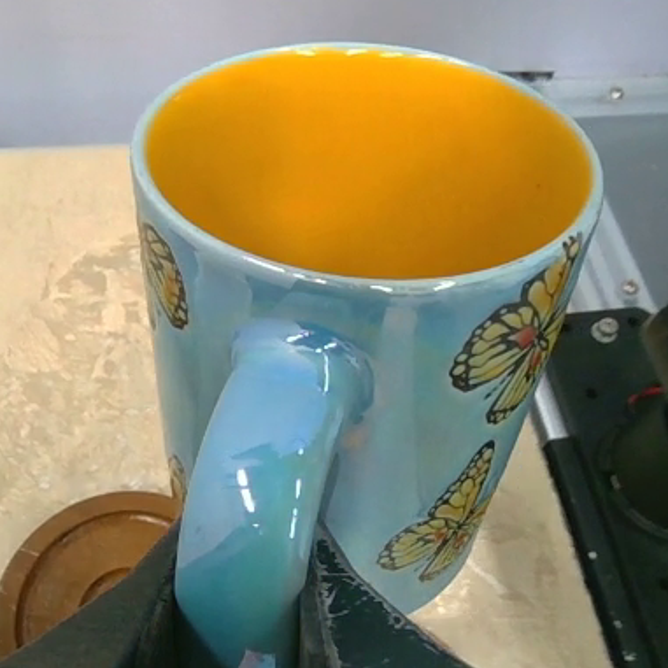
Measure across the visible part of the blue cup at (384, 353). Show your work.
Physical size ≈ 12.8 cm
Edge pixels: (353, 44), (411, 609)
Apparent size = √((411 - 353)² + (609 - 44)²) = 568 px
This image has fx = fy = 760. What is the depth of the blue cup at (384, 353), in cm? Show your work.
Depth = focal length × physical size / apparent size = 760 × 12.8 / 568 = 17.1 cm
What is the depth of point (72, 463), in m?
0.356
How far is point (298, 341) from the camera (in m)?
0.112
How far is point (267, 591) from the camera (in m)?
0.097
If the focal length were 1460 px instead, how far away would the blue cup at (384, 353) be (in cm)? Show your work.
Depth = focal length × physical size / apparent size = 1460 × 12.8 / 568 = 32.9 cm
